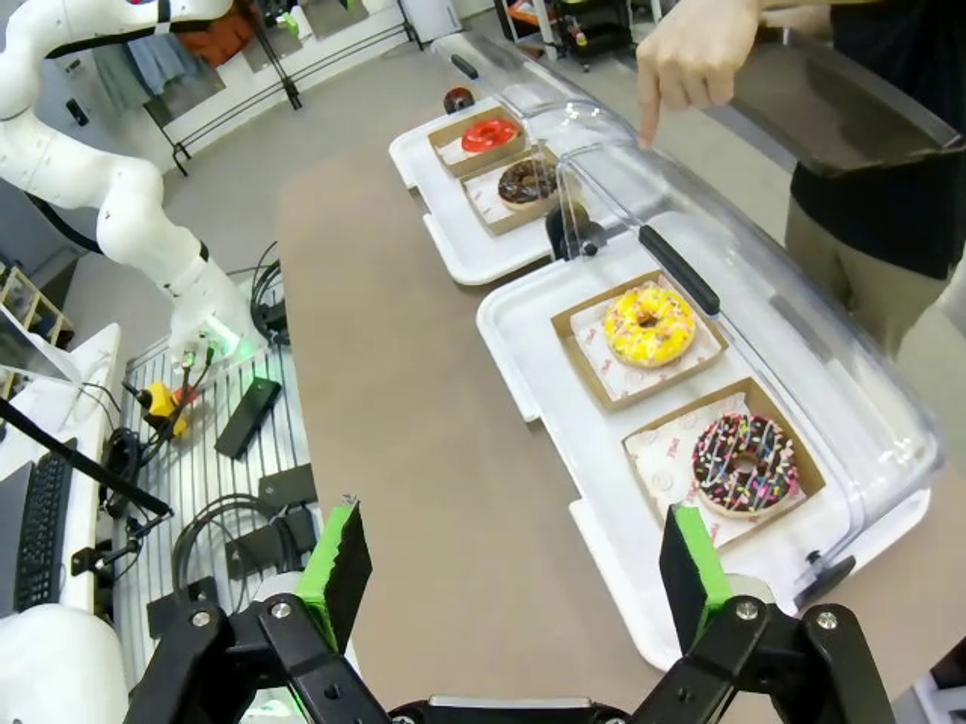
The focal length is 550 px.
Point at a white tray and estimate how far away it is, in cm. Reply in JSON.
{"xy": [619, 524], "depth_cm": 46.2}
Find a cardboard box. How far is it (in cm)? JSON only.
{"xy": [562, 320], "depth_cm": 58.1}
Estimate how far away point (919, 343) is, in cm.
131.1
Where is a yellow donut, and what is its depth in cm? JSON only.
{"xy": [649, 323], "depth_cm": 56.5}
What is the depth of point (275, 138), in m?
3.290
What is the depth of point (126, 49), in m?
2.764
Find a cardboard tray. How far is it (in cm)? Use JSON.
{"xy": [759, 406], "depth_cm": 46.0}
